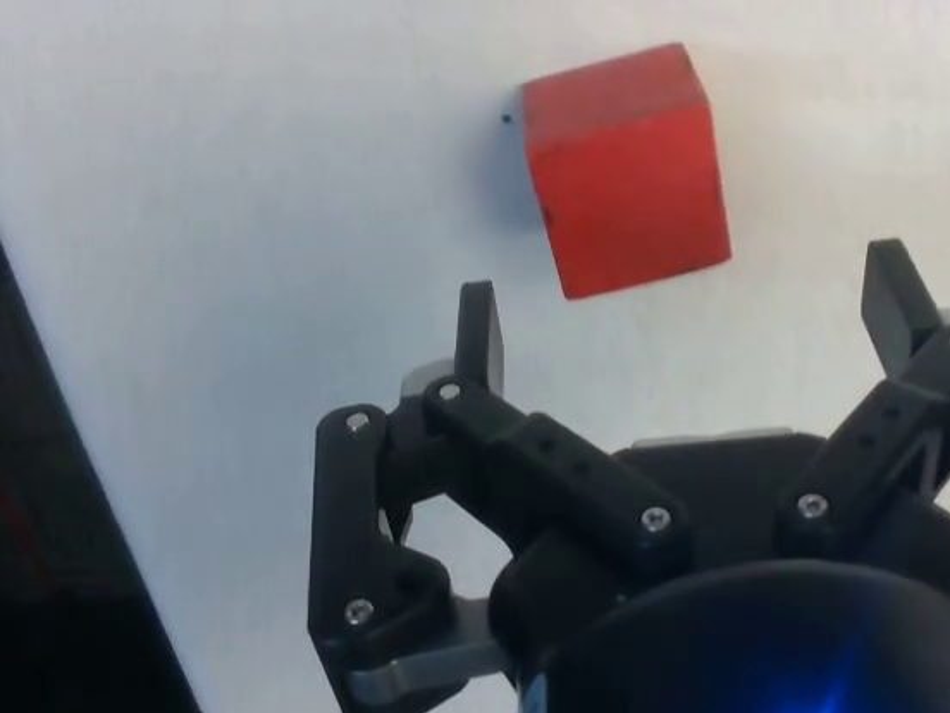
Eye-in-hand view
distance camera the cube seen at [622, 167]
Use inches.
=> 11.0
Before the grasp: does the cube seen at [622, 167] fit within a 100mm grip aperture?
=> Yes.
